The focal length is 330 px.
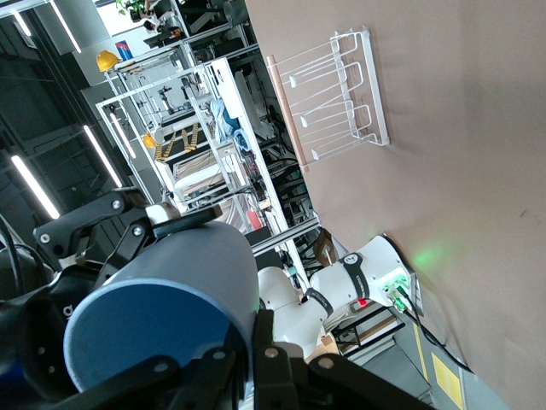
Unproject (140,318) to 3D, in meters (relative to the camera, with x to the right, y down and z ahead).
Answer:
(-0.072, 0.060, 0.175)

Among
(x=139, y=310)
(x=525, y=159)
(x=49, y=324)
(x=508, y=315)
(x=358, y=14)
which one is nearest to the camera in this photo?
(x=139, y=310)

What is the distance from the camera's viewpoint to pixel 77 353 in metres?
0.14

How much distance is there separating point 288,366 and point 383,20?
609 millimetres

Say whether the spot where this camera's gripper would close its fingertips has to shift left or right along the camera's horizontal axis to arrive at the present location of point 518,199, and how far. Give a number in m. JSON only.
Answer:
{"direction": "right", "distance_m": 0.343}

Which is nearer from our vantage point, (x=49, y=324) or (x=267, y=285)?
(x=49, y=324)

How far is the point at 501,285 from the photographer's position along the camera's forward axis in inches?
21.71

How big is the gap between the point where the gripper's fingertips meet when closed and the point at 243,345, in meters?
0.04

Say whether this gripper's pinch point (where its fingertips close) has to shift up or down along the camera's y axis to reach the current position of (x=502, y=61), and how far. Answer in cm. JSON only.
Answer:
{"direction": "up", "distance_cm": 23.2}

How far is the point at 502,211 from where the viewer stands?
0.48m

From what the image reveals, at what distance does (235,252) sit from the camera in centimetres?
17.5

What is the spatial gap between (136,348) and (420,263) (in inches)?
30.14

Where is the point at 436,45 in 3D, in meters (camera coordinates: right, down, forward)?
(0.233, -0.232, 0.472)

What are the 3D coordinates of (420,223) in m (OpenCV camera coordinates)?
(0.319, 0.037, 0.724)

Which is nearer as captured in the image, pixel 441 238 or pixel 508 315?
pixel 508 315

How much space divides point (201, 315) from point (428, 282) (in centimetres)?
74.3

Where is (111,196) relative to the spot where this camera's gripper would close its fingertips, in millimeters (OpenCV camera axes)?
(-104, -66, 67)

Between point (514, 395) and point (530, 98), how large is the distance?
1.985 ft

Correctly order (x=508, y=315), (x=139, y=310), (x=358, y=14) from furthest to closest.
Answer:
(x=358, y=14) → (x=508, y=315) → (x=139, y=310)

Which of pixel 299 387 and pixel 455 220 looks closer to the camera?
pixel 299 387

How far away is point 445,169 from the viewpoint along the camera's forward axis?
1.850 feet

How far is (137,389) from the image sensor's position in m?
0.10

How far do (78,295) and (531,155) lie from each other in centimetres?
50.2

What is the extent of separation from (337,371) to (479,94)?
1.521 ft

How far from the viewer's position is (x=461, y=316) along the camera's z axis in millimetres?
719

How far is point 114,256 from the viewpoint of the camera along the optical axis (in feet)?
0.76

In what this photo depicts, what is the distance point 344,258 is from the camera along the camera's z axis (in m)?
0.91
